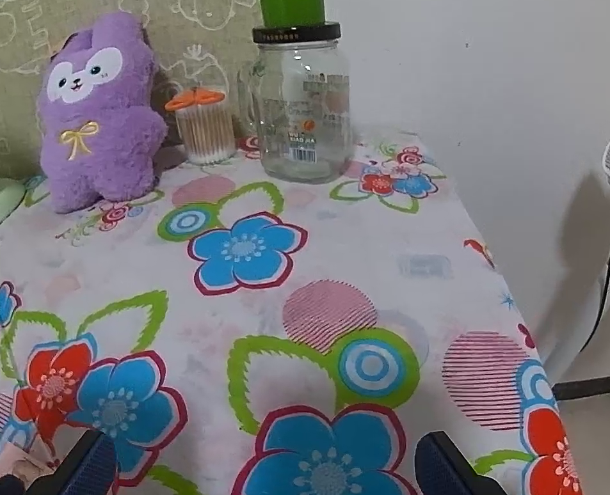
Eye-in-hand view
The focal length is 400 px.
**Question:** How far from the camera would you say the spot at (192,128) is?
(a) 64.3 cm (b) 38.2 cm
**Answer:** b

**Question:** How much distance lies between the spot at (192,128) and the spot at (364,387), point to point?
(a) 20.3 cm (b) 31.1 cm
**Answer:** b

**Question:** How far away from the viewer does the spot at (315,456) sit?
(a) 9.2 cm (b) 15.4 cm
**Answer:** b

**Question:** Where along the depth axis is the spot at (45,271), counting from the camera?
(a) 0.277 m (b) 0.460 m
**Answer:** a

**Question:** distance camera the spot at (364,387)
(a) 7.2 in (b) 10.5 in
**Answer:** a

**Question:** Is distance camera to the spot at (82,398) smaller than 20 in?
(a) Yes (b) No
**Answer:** a

